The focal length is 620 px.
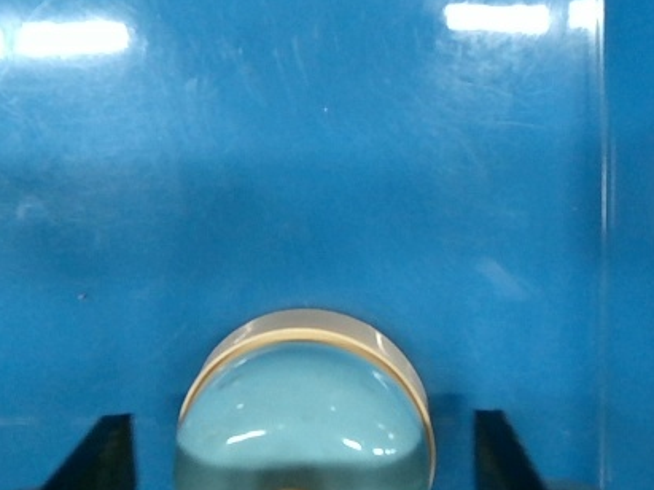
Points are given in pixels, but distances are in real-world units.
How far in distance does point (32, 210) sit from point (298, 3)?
0.085m

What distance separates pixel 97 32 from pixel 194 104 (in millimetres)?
29

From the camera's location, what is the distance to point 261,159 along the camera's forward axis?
0.495ft

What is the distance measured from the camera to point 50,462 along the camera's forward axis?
6.78 inches

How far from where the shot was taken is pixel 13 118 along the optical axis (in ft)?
0.502

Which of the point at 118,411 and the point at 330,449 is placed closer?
the point at 330,449

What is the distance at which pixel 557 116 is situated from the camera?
0.144m

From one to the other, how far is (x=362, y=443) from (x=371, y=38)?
9.1cm

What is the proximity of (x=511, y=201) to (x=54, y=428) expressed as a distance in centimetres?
13.4

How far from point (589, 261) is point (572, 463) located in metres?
0.054

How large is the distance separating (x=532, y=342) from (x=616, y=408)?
0.025 metres

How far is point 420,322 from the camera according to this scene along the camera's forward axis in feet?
0.514

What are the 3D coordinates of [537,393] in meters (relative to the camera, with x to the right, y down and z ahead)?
(0.054, 0.038, 0.159)

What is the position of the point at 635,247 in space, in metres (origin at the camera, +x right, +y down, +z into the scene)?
(0.071, 0.001, 0.139)

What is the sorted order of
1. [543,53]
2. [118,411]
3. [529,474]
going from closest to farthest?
1. [529,474]
2. [543,53]
3. [118,411]

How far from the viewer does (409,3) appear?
14.1 cm

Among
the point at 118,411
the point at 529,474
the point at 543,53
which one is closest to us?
the point at 529,474

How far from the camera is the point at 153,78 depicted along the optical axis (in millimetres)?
149

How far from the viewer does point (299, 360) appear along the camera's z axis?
0.449 feet

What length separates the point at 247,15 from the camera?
14.4 centimetres

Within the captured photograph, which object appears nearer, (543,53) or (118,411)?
(543,53)

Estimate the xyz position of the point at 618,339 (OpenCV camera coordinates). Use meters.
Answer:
(0.070, 0.023, 0.148)

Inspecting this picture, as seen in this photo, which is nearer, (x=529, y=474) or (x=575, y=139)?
(x=529, y=474)
